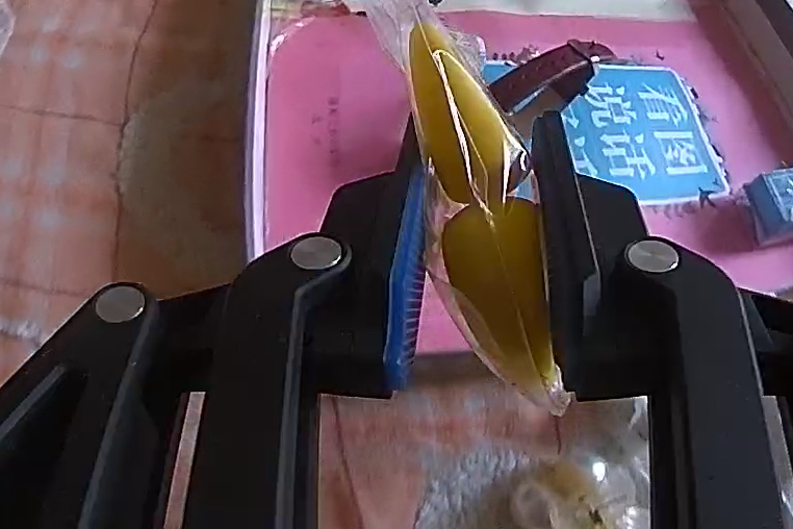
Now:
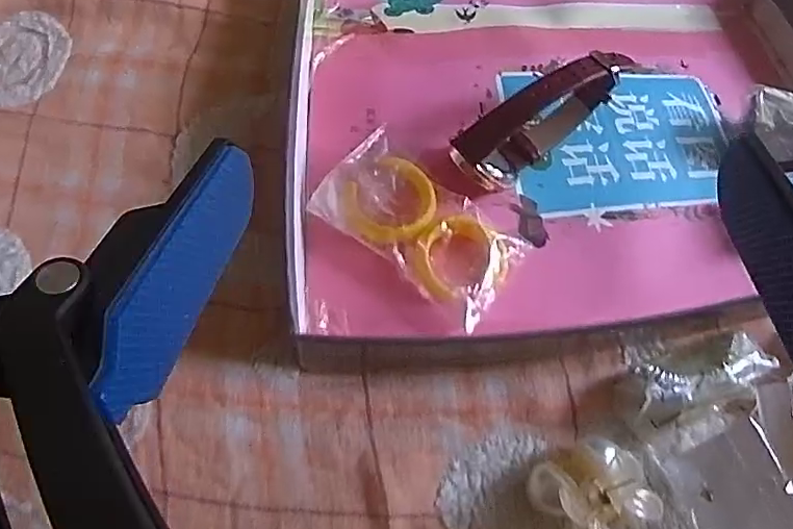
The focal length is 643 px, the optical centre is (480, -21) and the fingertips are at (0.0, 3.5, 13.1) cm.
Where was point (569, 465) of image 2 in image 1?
[553, 481]
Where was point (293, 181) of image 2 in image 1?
[252, 175]
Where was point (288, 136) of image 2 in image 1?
[246, 126]
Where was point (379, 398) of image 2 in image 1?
[350, 415]
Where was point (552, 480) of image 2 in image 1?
[538, 498]
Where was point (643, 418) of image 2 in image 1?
[631, 430]
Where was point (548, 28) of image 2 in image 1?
[519, 14]
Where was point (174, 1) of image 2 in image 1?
out of view
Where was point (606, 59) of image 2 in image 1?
[584, 49]
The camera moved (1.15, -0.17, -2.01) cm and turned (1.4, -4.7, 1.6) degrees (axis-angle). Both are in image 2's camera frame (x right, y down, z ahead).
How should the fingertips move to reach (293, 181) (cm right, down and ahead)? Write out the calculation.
Same point in image 1: (252, 175)
Lens distortion: too large to triangulate
Depth by eye: about 23.0 cm
Right of the camera: about -7.1 cm
Down from the camera: about 7.7 cm
From the fingertips = (right, down, depth) - fingertips = (-7.1, 7.7, 23.0) - (0.0, 3.5, 13.1) = (-7.1, 4.2, 9.9) cm
Would closing now pinch that exact spot? no
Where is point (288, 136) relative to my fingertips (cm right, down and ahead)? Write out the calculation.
Same point in image 1: (246, 126)
Lens distortion: too large to triangulate
Depth by eye: about 23.6 cm
Right of the camera: about -7.4 cm
Down from the camera: about 6.1 cm
From the fingertips = (right, down, depth) - fingertips = (-7.4, 6.1, 23.6) - (0.0, 3.5, 13.1) = (-7.4, 2.6, 10.5) cm
Would closing now pinch that exact spot? no
